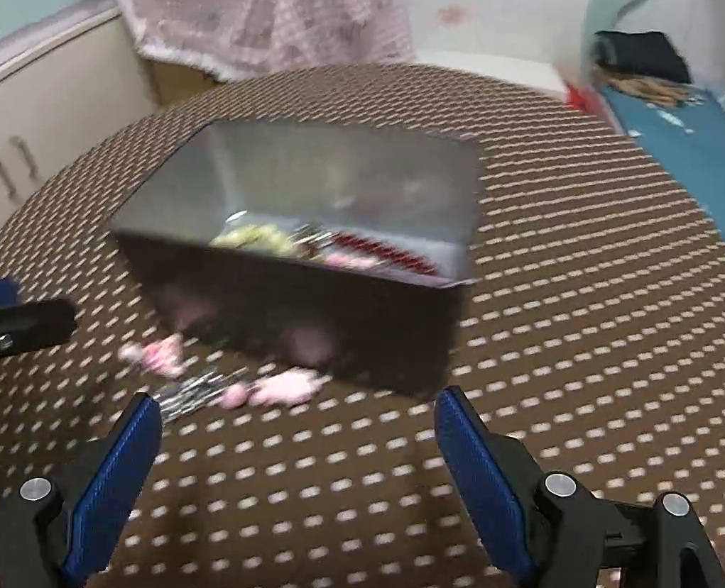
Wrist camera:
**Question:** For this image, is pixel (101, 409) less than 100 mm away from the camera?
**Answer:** No.

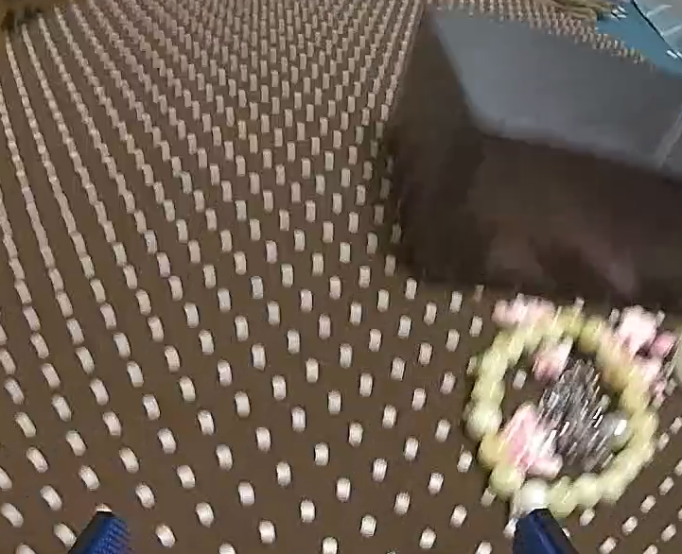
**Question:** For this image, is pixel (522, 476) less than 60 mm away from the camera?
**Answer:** No.

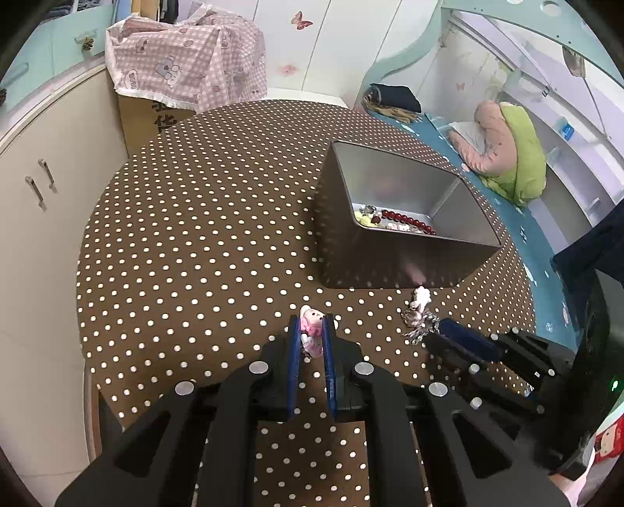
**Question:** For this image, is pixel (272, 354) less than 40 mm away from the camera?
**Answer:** No.

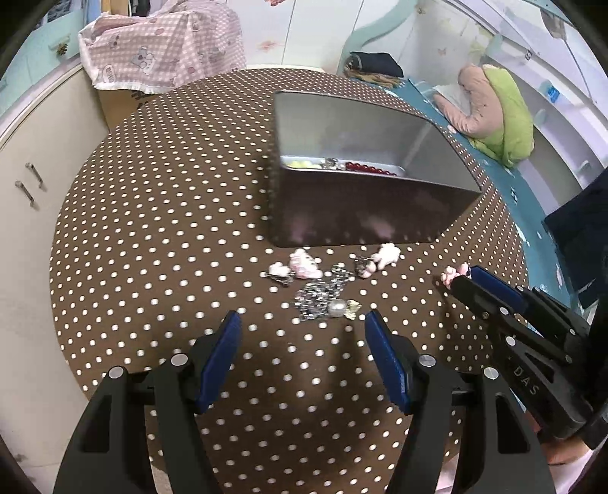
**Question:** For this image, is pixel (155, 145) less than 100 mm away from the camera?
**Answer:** No.

